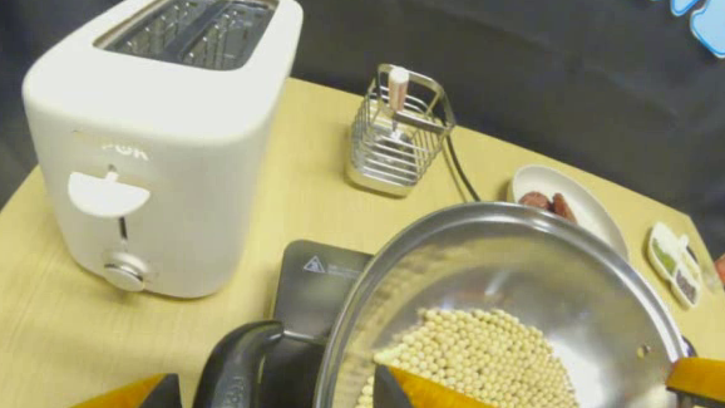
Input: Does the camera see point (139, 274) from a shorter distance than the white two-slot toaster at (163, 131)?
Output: nope
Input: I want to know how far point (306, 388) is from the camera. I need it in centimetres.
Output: Roughly 20.2 centimetres from the viewpoint.
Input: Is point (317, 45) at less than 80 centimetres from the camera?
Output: yep
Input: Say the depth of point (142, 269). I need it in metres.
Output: Its depth is about 0.215 metres.
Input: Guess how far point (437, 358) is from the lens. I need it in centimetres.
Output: Depth: 24.5 centimetres.
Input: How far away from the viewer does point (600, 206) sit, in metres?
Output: It's 0.549 metres away.
